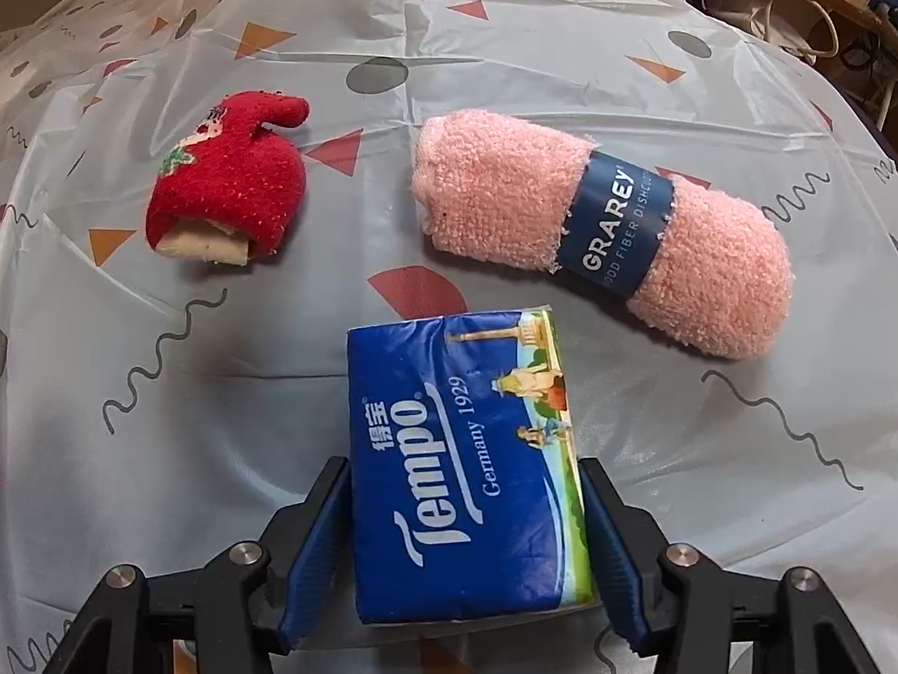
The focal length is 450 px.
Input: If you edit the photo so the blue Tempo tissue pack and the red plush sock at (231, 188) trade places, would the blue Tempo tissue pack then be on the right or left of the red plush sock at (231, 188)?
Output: Left
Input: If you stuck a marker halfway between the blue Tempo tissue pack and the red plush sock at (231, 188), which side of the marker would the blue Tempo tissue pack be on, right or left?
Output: Right
